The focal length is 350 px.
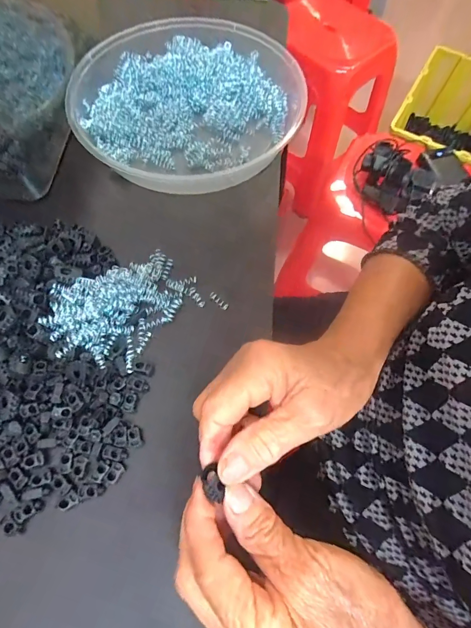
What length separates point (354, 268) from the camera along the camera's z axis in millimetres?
1130

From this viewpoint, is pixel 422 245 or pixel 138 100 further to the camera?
pixel 138 100

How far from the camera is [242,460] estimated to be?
183 millimetres

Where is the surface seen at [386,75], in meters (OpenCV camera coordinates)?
(0.444, -0.699, 1.014)

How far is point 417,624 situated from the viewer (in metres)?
0.18

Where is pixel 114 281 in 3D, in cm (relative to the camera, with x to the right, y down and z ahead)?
(-10.2, -2.7, 29.0)

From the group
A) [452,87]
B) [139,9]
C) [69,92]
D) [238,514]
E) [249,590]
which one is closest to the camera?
[249,590]

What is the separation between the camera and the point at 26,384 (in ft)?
0.84

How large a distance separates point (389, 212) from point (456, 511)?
1.926 feet

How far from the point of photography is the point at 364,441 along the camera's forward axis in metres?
0.28

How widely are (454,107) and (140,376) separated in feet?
5.32

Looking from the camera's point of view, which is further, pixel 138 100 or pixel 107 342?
pixel 138 100

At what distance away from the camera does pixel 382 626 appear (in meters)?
0.16

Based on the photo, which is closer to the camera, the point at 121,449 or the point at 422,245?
the point at 121,449

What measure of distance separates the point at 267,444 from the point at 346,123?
54.72 inches

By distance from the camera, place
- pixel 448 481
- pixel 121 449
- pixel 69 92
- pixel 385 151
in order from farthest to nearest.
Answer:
pixel 385 151
pixel 69 92
pixel 121 449
pixel 448 481

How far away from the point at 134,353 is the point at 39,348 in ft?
0.23

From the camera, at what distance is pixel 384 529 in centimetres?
26.8

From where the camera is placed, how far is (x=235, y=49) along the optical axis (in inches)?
15.59

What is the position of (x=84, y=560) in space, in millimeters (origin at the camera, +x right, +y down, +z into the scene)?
(-138, 225, 316)

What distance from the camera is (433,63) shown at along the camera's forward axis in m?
1.20

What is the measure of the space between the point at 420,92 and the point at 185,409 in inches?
60.51

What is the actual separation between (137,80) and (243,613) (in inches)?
18.45
